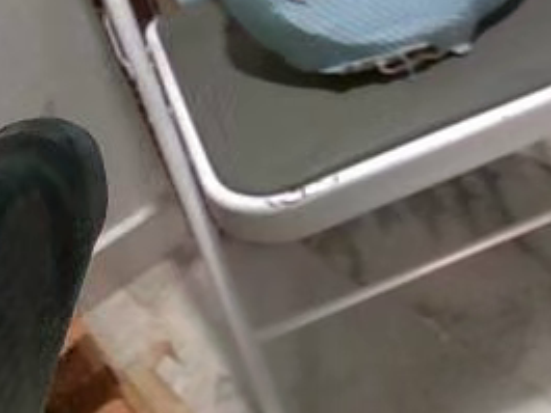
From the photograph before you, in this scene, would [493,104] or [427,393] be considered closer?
[493,104]

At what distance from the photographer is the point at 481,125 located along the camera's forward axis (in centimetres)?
67.2

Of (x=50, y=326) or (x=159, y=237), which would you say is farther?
(x=159, y=237)

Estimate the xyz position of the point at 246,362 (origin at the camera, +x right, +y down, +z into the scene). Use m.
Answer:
(-0.029, 0.153, 0.863)

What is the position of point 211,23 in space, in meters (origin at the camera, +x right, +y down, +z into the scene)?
(-0.067, -0.186, 0.851)

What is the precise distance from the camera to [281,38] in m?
0.71

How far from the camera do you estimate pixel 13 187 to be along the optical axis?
0.256 feet

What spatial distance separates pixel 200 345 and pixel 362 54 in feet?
1.72

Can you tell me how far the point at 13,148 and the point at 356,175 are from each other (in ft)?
1.92

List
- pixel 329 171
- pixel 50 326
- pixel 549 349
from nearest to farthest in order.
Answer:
1. pixel 50 326
2. pixel 329 171
3. pixel 549 349

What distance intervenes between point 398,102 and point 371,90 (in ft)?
0.10

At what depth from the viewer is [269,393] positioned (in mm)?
878

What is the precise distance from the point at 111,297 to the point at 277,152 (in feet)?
1.85

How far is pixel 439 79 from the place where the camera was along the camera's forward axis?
28.12 inches

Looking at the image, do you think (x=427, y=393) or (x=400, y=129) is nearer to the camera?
(x=400, y=129)

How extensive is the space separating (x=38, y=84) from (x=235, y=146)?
1.158 ft

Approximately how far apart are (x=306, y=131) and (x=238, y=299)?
0.22 meters

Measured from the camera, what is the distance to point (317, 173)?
671mm

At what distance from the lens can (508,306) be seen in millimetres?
1028

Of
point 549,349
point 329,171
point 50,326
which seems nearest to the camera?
point 50,326

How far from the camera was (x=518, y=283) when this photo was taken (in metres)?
1.05

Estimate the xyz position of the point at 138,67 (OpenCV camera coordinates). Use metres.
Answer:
(-0.131, -0.133, 0.798)

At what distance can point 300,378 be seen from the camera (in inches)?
40.57
